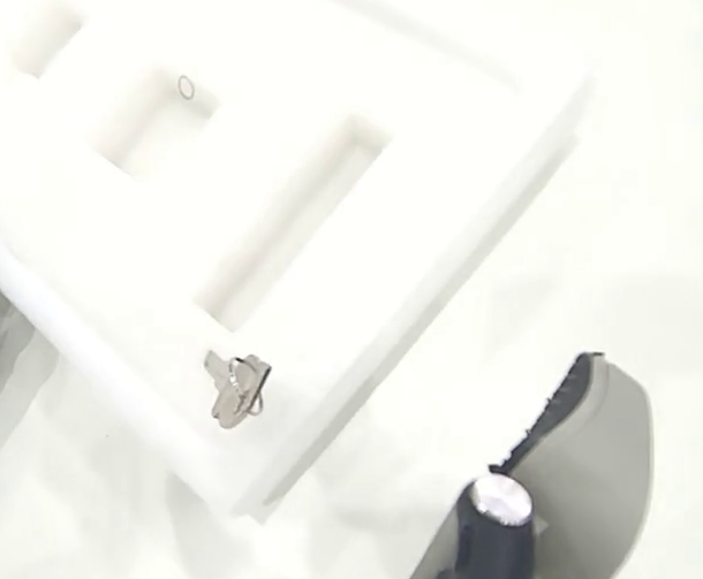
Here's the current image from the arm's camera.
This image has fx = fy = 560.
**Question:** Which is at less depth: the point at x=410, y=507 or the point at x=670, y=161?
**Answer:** The point at x=410, y=507.

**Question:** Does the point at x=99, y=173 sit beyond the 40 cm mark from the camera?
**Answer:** No.

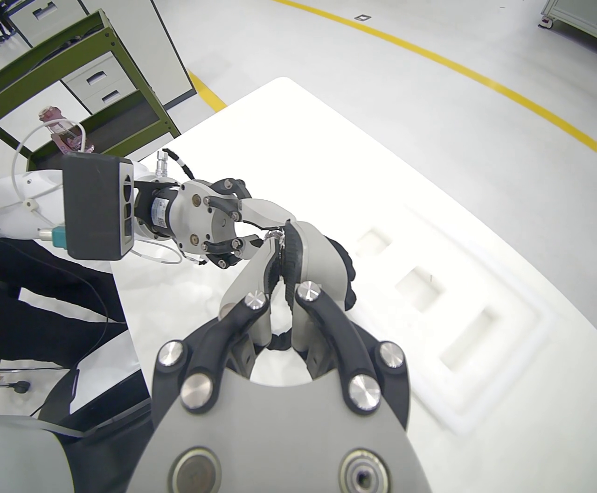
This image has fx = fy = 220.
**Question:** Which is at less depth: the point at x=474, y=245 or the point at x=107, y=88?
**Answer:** The point at x=474, y=245.

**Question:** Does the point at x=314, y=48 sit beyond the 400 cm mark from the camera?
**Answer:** No.

